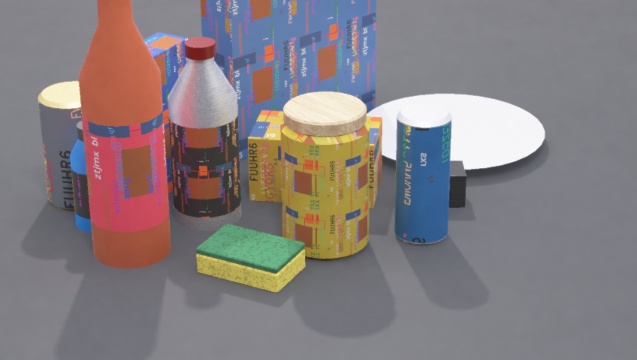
From where this photo was taken, how far away is the jar at column 325, row 174? Answer in meters.
Answer: 1.33 m, roughly.
Pixel column 243, row 160 vs the can at column 422, row 173: is the first one farther from the camera? True or false?
Answer: true
How far is it from the bottle at column 204, row 142 over to the can at column 422, row 173? Answer in meters.
Answer: That's roughly 0.22 m.
How far is the sponge at column 251, row 258 from me, looking through this camera? Answer in meters.
Answer: That's 1.32 m.
The bottle at column 204, row 142 closer than 3.2 m to the lens? True or false?
Answer: true
